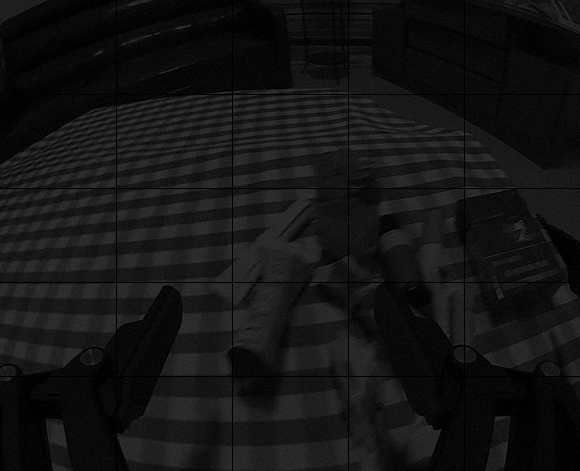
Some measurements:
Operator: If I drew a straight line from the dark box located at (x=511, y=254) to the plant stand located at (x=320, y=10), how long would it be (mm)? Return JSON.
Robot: {"estimate_mm": 2200}
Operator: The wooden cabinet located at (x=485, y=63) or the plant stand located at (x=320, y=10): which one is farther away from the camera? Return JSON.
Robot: {"estimate": "plant stand"}
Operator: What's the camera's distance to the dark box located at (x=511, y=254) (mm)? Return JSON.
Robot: {"estimate_mm": 173}
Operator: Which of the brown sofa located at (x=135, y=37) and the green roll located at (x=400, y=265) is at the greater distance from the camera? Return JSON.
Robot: {"estimate": "brown sofa"}
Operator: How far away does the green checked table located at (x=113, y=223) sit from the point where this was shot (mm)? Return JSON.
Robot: {"estimate_mm": 262}
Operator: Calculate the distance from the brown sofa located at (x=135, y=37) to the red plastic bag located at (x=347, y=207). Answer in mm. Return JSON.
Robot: {"estimate_mm": 2093}
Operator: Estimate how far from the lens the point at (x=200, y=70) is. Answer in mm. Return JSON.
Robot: {"estimate_mm": 1550}
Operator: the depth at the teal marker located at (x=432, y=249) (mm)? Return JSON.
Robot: {"estimate_mm": 202}
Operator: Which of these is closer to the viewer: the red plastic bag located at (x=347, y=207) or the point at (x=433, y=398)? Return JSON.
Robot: {"estimate": "point at (x=433, y=398)"}
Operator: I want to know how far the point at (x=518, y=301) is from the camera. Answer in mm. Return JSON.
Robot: {"estimate_mm": 160}
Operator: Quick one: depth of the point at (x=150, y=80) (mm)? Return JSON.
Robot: {"estimate_mm": 1436}
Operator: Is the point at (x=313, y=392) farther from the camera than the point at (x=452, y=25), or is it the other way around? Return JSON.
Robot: {"estimate": "point at (x=452, y=25)"}
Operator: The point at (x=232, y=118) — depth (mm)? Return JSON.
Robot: {"estimate_mm": 418}
